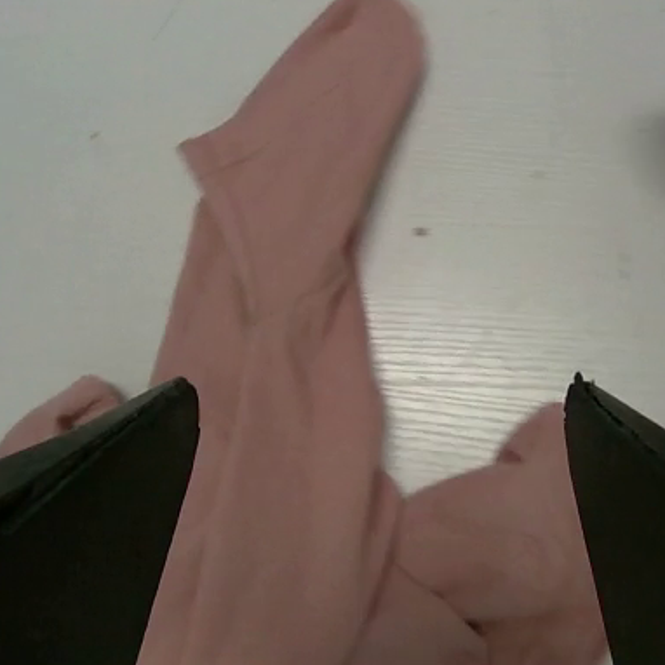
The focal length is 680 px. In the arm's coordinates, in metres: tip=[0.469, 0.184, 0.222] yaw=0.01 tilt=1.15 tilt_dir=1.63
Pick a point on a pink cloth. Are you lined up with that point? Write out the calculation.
Pink cloth: at (326, 599)
Going straight down, the gripper lands at: (435, 459)
Error right in the image ≈ -0.051 m
Error up in the image ≈ -0.066 m
Image right, in the arm's axes = (cos(yaw), sin(yaw)) = (cos(0.01), sin(0.01)) = (1.000, 0.010)
Image up, in the arm's axes = (-sin(yaw), cos(yaw)) = (-0.010, 1.000)
Move = error right × image right + error up × image up = -0.051 × (1.000, 0.010) + (-0.066) × (-0.010, 1.000) = (-0.050, -0.067) m
New position = tip + move = (0.469, 0.184) + (-0.050, -0.067) = (0.419, 0.117) m
Length of the move = √((-0.050)² + (-0.067)²) = 0.084 m
Lined up (within 0.02 m)? 0.084 ≥ 0.02, so no
